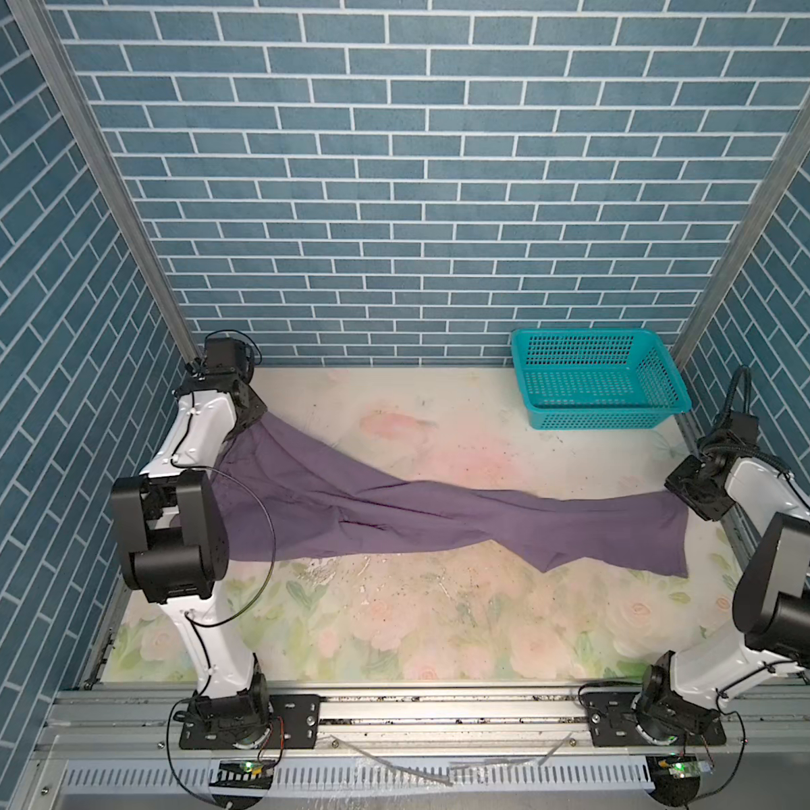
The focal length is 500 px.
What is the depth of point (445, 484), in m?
1.02
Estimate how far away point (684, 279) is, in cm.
107.7
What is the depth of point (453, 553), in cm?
93.3
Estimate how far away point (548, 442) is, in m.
1.10
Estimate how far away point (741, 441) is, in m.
0.74
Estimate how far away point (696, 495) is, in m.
0.82
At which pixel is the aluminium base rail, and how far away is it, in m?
(806, 754), 0.773 m
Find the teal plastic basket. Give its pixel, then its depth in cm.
(563, 379), 121.6 cm
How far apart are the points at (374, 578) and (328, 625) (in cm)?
11.1
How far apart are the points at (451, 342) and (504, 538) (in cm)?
49.6
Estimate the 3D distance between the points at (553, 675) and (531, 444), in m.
0.46
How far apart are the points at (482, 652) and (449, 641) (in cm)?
5.7
